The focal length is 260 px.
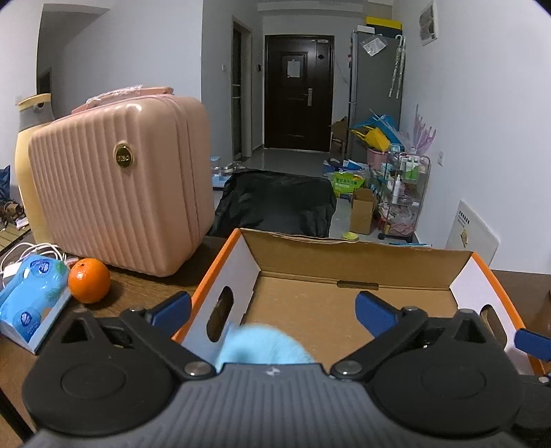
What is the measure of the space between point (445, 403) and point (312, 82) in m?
4.625

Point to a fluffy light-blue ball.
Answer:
(263, 345)

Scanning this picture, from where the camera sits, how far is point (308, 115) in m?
4.143

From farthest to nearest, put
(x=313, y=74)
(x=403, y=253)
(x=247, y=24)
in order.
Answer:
(x=313, y=74), (x=247, y=24), (x=403, y=253)

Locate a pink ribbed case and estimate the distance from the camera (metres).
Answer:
[121, 207], 0.271 metres

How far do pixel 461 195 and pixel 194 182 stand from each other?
134.9 centimetres

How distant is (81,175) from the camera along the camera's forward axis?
25.9 centimetres

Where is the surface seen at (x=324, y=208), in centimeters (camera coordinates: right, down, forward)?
(20.3, -8.9, 102.6)

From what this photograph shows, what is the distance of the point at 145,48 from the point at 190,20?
60.3cm

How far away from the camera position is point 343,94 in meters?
3.836

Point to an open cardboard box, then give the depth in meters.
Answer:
(344,262), 0.319 meters

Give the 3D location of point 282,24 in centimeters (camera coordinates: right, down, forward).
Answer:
(14.3, -348.8, 335.9)

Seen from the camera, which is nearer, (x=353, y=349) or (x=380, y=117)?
(x=353, y=349)

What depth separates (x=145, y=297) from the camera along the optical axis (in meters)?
0.303

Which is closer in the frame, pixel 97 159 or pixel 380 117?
pixel 97 159

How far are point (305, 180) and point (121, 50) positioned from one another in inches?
109.97

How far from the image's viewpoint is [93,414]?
0.110 feet

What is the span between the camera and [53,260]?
0.263 m

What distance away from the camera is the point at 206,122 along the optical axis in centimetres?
33.2

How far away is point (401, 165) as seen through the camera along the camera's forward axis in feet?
5.258
